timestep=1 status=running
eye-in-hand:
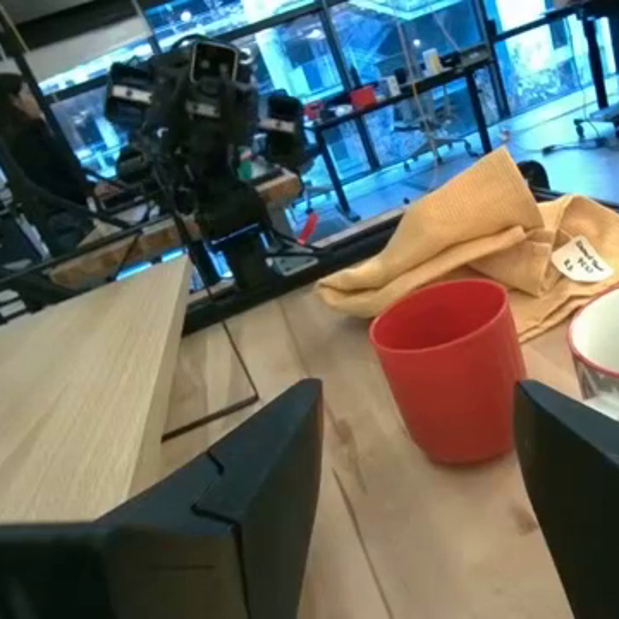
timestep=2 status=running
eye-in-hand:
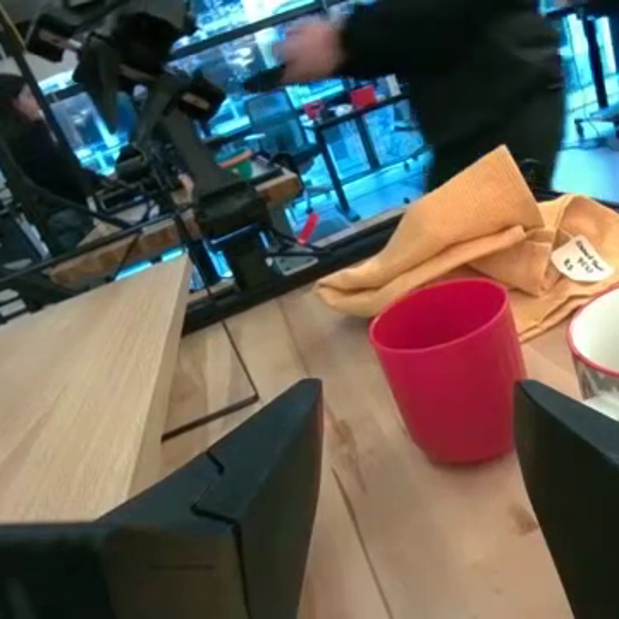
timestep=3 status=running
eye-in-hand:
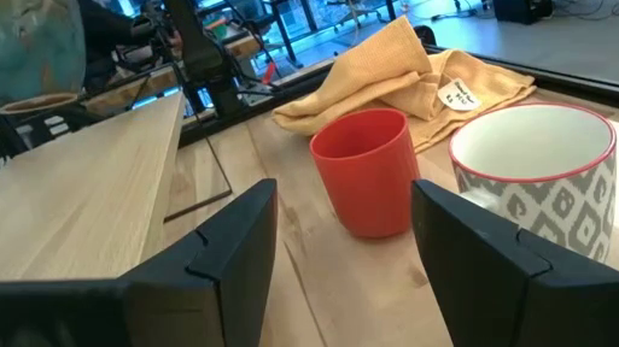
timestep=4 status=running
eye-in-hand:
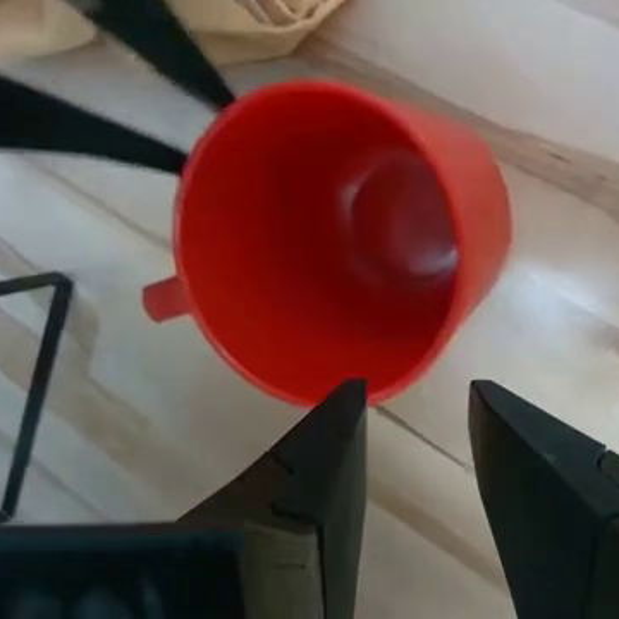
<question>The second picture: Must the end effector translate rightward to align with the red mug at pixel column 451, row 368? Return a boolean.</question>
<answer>true</answer>
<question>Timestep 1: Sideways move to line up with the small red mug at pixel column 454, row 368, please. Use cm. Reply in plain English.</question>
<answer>Should be 2.9 centimeters right.</answer>
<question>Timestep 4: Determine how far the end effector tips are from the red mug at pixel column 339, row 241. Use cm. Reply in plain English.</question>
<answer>The gap is 12.3 centimeters.</answer>
